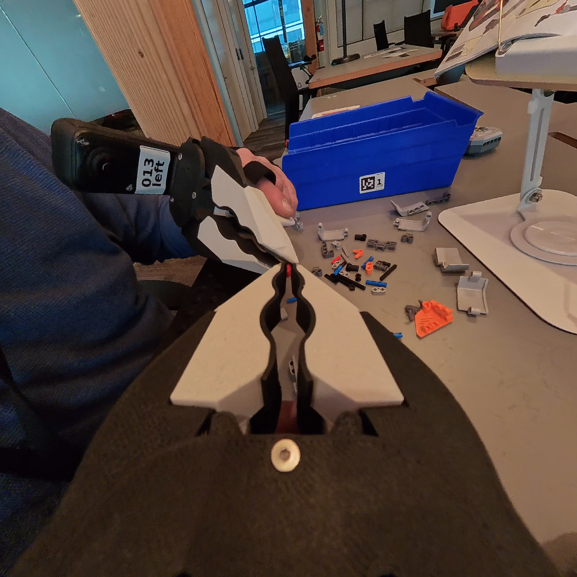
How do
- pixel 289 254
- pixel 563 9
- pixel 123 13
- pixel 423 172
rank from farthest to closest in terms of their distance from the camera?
pixel 123 13
pixel 423 172
pixel 563 9
pixel 289 254

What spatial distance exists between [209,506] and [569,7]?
362 millimetres

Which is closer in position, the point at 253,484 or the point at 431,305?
the point at 253,484

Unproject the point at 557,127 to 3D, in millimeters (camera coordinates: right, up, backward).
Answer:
(527, 315, -475)

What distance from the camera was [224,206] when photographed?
0.185 m

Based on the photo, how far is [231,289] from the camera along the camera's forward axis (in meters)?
0.305

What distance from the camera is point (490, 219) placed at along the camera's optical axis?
0.323 metres

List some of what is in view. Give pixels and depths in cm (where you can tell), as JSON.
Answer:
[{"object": "grey table", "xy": [468, 390], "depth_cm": 19.2}, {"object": "red pin", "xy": [288, 270]}, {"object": "blue bin", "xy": [374, 150], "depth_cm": 36.4}]

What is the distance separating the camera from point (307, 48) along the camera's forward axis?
12.384ft

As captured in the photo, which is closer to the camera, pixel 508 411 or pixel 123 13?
pixel 508 411

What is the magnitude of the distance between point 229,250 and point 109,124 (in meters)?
3.242

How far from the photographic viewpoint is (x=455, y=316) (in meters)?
0.239

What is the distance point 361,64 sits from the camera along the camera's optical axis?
5.490 ft

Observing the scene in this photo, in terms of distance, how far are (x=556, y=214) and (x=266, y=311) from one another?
40.8 centimetres

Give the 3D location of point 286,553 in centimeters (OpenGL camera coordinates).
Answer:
(0.0, -4.2, -3.8)

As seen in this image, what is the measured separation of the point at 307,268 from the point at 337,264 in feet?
0.135

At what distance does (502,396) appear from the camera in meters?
0.184

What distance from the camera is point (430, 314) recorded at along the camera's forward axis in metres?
0.243
